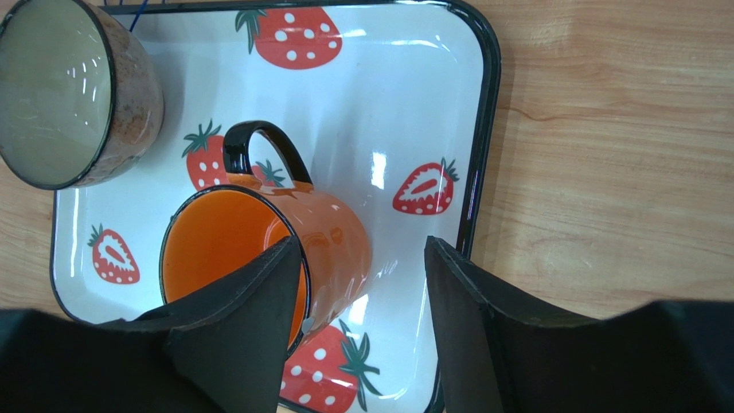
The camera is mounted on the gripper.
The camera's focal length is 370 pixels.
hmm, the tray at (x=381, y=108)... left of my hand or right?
Right.

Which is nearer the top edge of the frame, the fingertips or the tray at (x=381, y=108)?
The tray at (x=381, y=108).

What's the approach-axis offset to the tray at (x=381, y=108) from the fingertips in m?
Approximately 0.109 metres.

